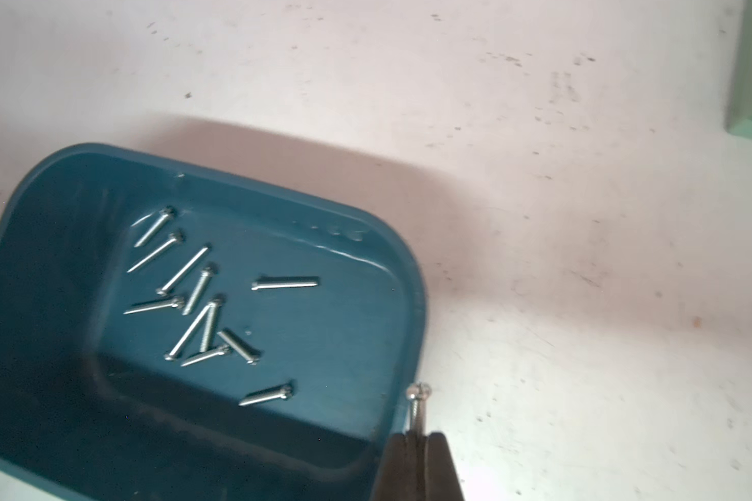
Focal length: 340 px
I want to know how far the screw at [166, 214] is from the camera. Answer in a sentence. The camera sees the screw at [166, 214] at a depth of 9.8 inches.
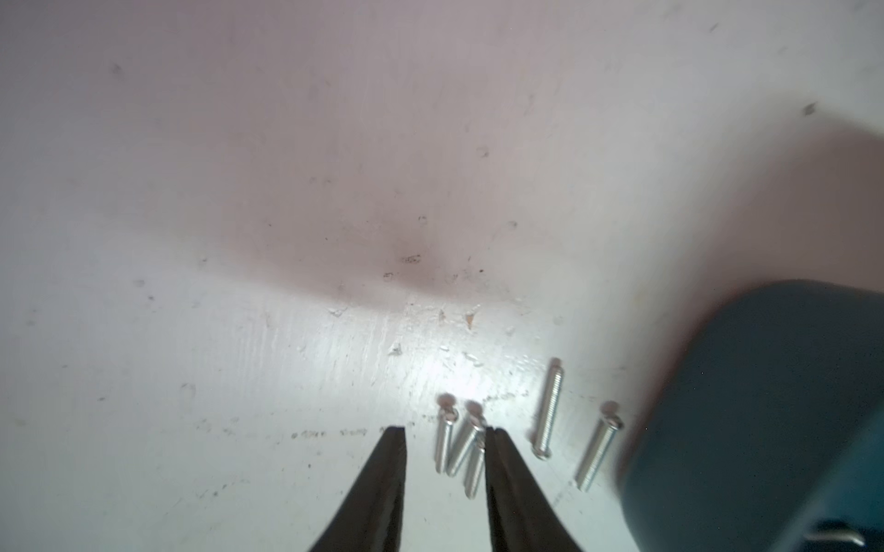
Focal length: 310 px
I want to know how far the stubby screw at [471, 489] is from the camera. Answer in a sentence. The camera sees the stubby screw at [471, 489] at a depth of 6.2 inches.
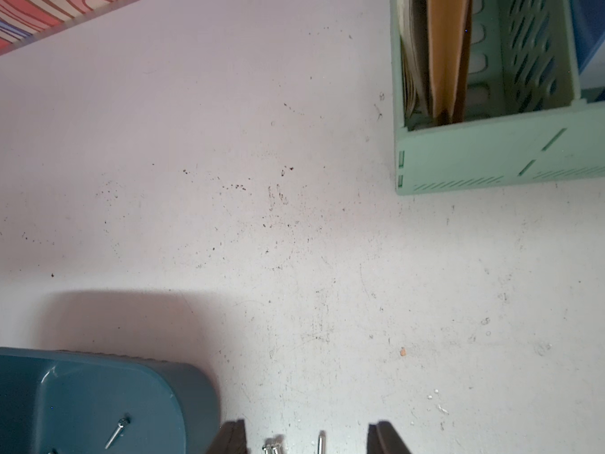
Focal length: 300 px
I want to know how far the thin screw at [125, 420] is from the camera. Answer in a sentence. The camera sees the thin screw at [125, 420] at a depth of 11.5 inches.
